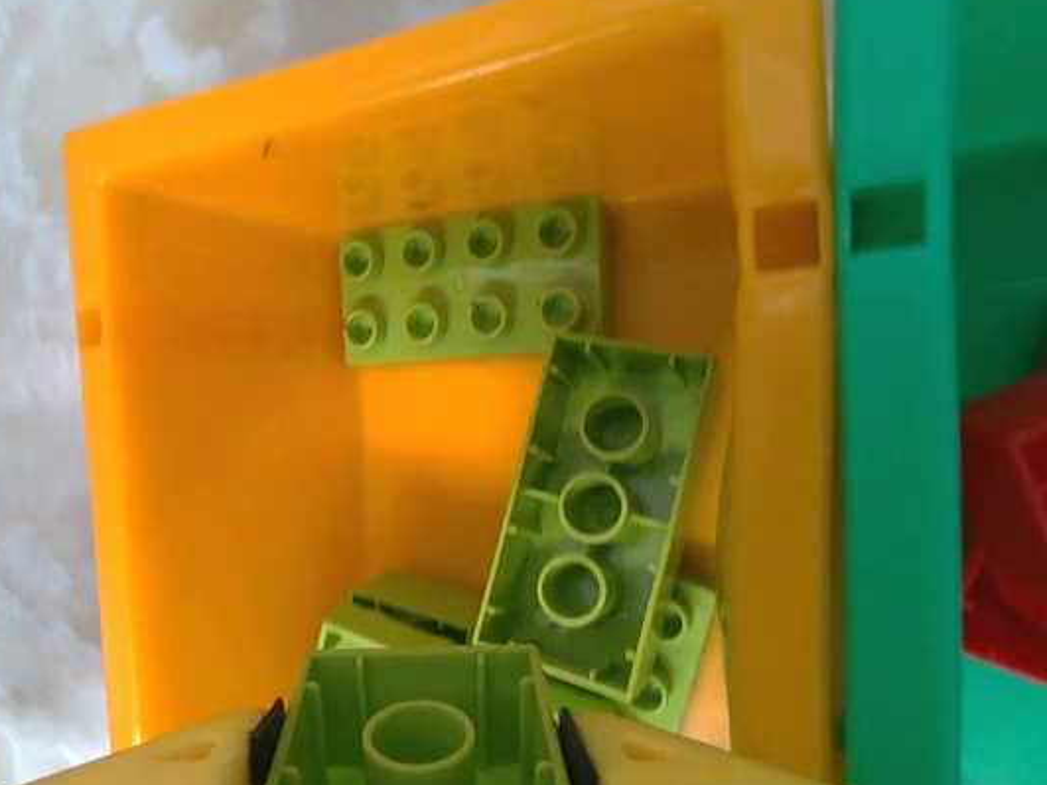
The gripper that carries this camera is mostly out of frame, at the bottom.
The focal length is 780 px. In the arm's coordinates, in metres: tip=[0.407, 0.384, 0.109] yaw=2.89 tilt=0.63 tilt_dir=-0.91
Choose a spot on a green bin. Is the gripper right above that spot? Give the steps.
Green bin: at (890, 369)
Going straight down, the gripper lands at: (421, 749)
Gap right in the image ≈ 0.046 m
Gap up in the image ≈ 0.045 m
Image right, in the arm's axes = (cos(yaw), sin(yaw)) = (cos(2.89), sin(2.89)) = (-0.969, 0.249)
Image up, in the arm's axes = (-sin(yaw), cos(yaw)) = (-0.249, -0.969)
Move = gap right × image right + gap up × image up = 0.046 × (-0.969, 0.249) + 0.045 × (-0.249, -0.969) = (-0.056, -0.032) m
Goal = tip + move = (0.407, 0.384) + (-0.056, -0.032) = (0.351, 0.352) m
Length of the move = √((-0.056)² + (-0.032)²) = 0.064 m
Lined up (within 0.02 m)? 0.064 ≥ 0.02, so no
